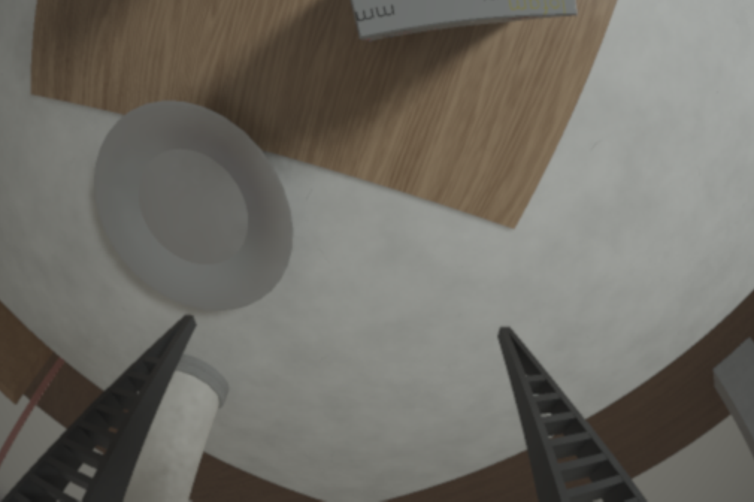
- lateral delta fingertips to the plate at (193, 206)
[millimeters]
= 135 to the left
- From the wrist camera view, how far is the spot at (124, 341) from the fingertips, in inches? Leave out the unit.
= 16.4
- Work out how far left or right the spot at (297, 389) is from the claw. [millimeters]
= 81 to the left
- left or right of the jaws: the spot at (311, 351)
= left
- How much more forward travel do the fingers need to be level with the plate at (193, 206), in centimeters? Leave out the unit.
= 15.7
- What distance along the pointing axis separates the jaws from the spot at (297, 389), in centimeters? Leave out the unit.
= 16.7
